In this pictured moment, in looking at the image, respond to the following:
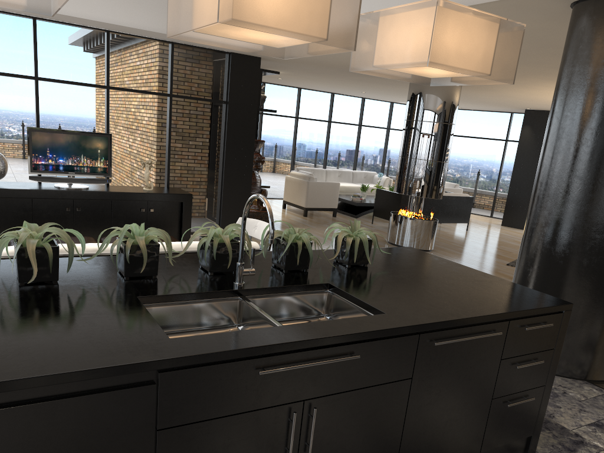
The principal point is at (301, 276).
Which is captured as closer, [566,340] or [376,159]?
[566,340]

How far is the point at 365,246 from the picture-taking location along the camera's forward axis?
2.74m

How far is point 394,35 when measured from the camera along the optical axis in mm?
2258

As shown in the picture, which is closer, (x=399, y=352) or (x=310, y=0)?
(x=310, y=0)

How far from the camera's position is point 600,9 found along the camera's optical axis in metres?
3.28

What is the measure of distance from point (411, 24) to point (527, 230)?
217cm

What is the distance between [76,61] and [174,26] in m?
5.65

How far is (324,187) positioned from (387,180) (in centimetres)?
339

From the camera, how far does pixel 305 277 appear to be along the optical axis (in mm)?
2498

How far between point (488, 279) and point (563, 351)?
136 centimetres

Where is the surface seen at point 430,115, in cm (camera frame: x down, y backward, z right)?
(-254, -819, 202)

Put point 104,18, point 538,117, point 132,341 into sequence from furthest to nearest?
point 538,117, point 104,18, point 132,341

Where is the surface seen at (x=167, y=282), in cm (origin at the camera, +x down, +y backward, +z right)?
(2, -221, -57)

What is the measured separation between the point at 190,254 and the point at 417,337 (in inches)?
50.0

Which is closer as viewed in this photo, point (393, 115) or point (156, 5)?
point (156, 5)

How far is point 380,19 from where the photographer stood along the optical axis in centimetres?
233

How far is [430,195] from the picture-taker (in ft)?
27.8

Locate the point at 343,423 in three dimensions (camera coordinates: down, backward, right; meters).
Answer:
(0.55, -1.96, 0.16)

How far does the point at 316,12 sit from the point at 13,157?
6.20 meters

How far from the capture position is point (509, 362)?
2406 millimetres

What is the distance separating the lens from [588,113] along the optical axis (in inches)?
134

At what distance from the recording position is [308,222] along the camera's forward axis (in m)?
10.3

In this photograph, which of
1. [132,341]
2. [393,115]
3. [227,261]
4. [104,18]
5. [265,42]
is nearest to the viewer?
[132,341]
